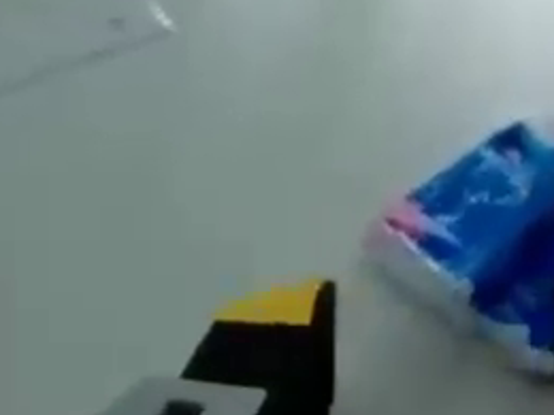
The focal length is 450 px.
(1) farther from camera: pixel (450,301) or pixel (82,175)?
Solution: Pixel (82,175).
(2) Estimate the true distance between pixel (82,175) and pixel (542,88). Report lengths in centimeters.
Solution: Around 32.7 cm.
(3) How far into the scene is pixel (542,88), counting from the camera? Report lengths in centimeters.
Solution: Around 29.6 cm.
(4) If you measured straight from pixel (284,216) to pixel (335,79) with a ruler, what would you get? Report lengths in centimeters.
Solution: Around 12.4 cm.
(5) Which is nearer to us in this shot, pixel (335,79) or pixel (482,39)?
Solution: Pixel (335,79).
(6) What's nearer the camera in this picture, pixel (457,396) or pixel (284,216)?
Solution: Pixel (457,396).
(7) I'd like to know the distance between pixel (457,396) and pixel (482,39). Report lengths in centimeters.
Solution: Around 31.8 cm.
